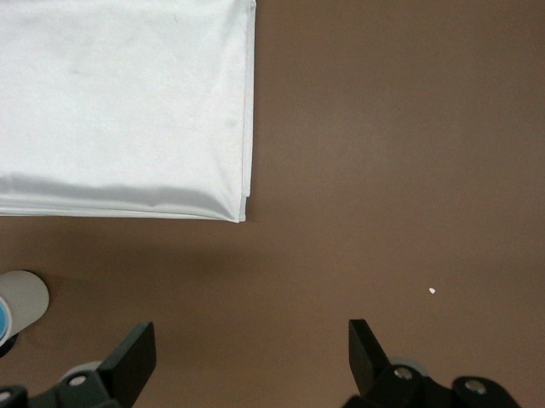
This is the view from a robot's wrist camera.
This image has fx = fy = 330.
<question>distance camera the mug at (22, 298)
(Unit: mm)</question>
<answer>459mm</answer>
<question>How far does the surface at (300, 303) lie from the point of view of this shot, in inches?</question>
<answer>20.4in</answer>
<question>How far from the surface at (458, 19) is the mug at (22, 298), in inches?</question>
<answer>29.3in</answer>
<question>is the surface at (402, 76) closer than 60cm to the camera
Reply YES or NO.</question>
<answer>YES</answer>
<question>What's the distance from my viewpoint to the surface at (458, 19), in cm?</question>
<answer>47.9cm</answer>
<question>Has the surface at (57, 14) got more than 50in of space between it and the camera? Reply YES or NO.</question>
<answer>NO</answer>
